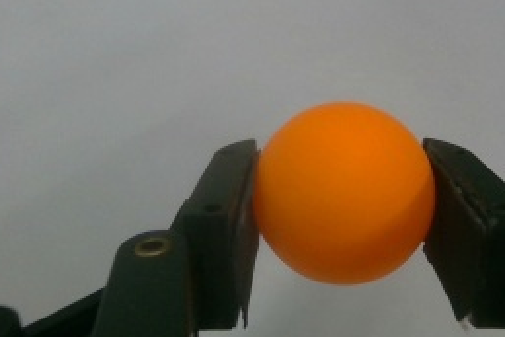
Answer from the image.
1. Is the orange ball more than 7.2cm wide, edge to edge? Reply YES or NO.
NO
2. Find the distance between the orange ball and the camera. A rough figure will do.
Maybe 7cm.
